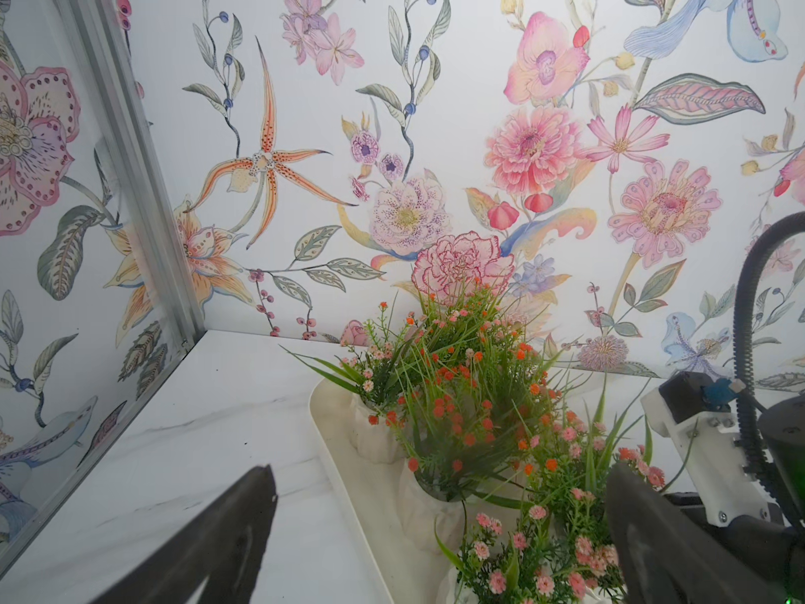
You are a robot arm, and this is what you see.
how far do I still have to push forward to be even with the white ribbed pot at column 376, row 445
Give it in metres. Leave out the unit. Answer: 0.225
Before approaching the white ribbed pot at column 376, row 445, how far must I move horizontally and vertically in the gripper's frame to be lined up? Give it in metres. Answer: left by 0.077, down by 0.248
